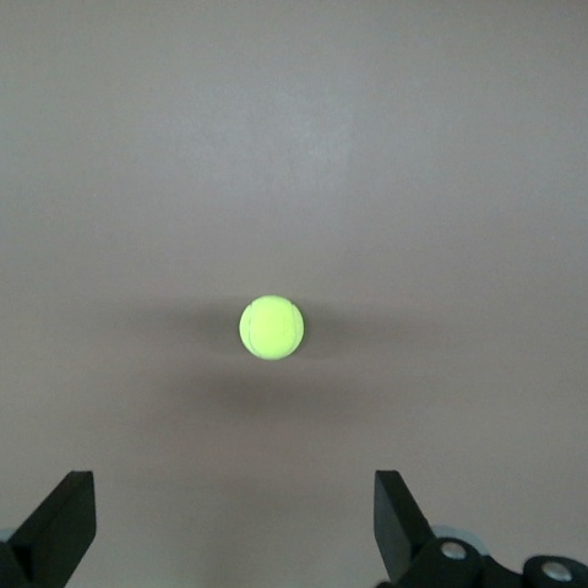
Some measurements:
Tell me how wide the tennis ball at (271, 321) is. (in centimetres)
Approximately 6.4 cm.
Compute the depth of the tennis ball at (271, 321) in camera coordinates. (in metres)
Roughly 0.471 m.
